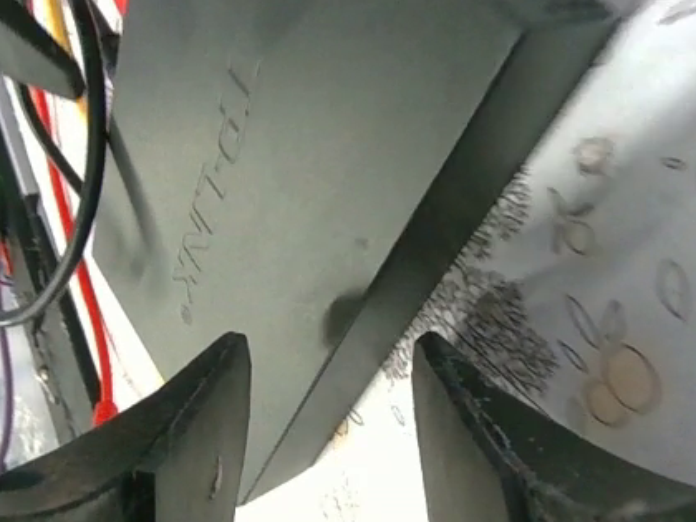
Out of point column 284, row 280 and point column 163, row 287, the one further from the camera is point column 163, row 287.
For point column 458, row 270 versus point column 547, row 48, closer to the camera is point column 547, row 48.
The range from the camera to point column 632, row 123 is 11.0cm.
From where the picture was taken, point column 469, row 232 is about 13.8cm away.
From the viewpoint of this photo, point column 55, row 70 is 14.2cm away.
